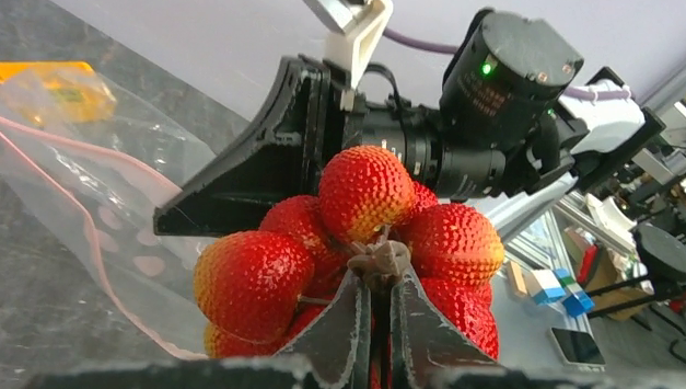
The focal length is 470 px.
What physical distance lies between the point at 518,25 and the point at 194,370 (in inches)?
10.12

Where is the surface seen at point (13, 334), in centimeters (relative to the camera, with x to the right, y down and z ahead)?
(-25.7, 11.1, 39.2)

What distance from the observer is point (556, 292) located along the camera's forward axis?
34.32 inches

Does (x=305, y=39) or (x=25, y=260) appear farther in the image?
(x=305, y=39)

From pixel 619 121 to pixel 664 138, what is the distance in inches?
22.86

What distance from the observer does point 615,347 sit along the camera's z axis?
8.880 ft

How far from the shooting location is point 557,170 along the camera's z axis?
31.3cm

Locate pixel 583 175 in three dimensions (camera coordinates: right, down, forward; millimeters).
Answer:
(274, -21, 515)

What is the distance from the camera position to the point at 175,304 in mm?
483

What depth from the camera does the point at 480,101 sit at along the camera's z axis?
0.25 meters

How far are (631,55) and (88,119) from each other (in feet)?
2.38

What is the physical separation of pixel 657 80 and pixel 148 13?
29.90 inches

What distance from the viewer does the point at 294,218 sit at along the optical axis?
0.18 m

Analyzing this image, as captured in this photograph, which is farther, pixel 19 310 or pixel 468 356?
pixel 19 310

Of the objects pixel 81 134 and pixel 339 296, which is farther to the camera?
pixel 81 134

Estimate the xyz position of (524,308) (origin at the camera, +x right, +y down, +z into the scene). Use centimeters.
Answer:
(33.4, 20.9, 83.1)

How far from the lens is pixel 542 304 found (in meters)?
0.86

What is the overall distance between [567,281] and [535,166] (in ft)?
2.46

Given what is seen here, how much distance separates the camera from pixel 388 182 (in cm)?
16.9

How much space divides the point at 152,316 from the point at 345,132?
0.32 meters

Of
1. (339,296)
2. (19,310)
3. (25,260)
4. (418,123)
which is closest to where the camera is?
(339,296)

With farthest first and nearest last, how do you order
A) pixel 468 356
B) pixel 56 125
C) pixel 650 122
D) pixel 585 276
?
pixel 585 276 → pixel 56 125 → pixel 650 122 → pixel 468 356

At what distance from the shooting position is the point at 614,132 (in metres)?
0.44
